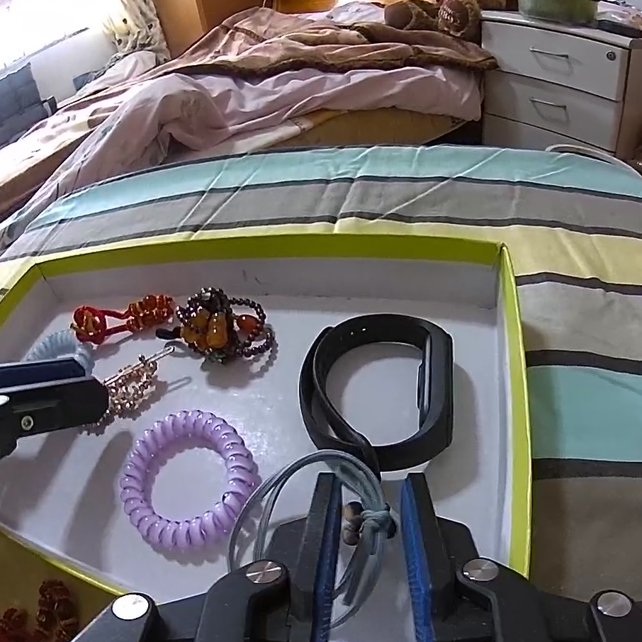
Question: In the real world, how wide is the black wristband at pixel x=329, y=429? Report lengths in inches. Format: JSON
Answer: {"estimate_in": 2.0}

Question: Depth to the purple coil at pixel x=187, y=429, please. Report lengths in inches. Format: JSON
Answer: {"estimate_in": 6.0}

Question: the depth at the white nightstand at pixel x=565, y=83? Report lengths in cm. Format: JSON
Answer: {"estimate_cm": 78.8}

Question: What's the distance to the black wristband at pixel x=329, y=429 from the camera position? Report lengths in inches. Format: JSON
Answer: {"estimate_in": 5.4}

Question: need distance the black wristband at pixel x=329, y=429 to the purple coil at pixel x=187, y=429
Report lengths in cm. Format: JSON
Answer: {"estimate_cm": 5.8}

